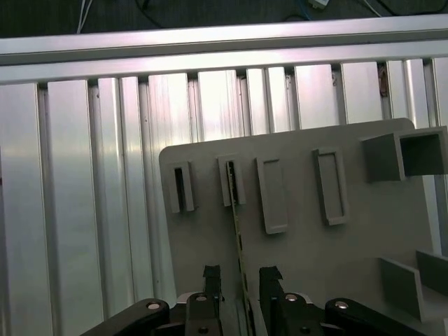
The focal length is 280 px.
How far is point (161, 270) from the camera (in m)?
0.22
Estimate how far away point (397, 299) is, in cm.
20.0
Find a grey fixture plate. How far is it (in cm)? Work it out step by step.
Pixel: (325, 246)
Endpoints: (172, 255), (429, 225)
Apparent span = √((429 - 172)² + (255 - 225)²) = 259 px
Real span ≈ 20.5 cm
Depth = focal length · real span / apparent span = 280 · 20.5 / 259 = 22.2 cm
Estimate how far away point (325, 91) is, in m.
0.23
